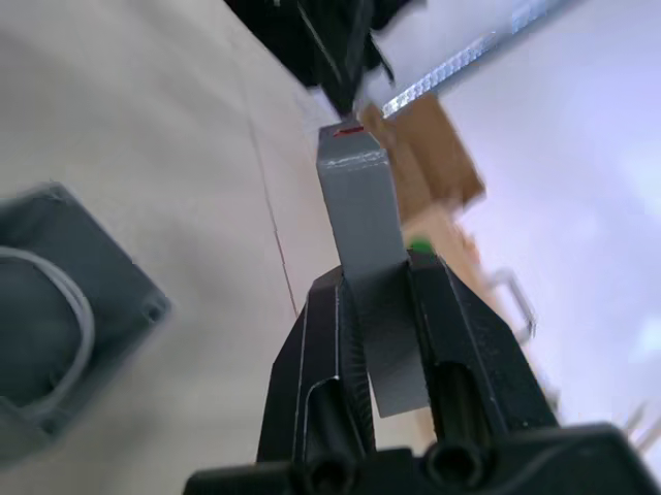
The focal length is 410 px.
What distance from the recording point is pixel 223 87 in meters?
0.40

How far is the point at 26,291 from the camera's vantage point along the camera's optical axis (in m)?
0.14

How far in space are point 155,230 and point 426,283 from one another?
7.29 inches

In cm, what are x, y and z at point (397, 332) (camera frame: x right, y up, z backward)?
(1.5, -2.0, -9.2)

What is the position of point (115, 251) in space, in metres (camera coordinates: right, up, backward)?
(-0.085, -0.003, -0.157)

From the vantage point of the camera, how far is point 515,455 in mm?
48

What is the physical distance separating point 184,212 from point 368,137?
18.9 centimetres

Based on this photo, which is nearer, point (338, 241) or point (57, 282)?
point (338, 241)

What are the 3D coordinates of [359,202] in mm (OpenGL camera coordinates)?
(6, 8, -82)

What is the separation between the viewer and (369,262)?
3.43 inches

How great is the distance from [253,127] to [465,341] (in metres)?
0.40

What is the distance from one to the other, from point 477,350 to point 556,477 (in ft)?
0.07

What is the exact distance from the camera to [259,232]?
331 millimetres

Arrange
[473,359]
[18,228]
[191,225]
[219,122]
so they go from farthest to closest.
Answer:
[219,122]
[191,225]
[18,228]
[473,359]

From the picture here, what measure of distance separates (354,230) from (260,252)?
9.53 inches

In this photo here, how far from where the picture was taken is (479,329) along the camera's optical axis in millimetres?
66

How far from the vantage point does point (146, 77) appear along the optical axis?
0.28 meters

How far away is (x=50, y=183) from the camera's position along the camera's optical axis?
171 millimetres

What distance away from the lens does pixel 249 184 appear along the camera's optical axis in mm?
352

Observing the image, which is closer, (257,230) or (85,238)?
(85,238)

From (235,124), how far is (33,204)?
25.9cm

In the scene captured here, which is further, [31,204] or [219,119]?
[219,119]

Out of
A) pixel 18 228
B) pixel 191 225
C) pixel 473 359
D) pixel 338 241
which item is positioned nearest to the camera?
pixel 473 359
